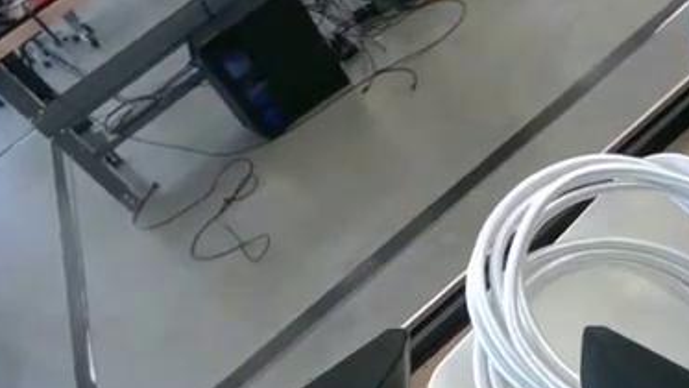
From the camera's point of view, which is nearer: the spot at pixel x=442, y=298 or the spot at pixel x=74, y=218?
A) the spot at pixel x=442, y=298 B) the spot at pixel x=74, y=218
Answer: A)
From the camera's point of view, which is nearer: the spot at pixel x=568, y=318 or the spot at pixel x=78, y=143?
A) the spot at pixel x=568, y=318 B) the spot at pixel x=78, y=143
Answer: A)
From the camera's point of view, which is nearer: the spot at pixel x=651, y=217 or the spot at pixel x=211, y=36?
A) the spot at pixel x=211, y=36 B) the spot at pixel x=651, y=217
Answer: B)
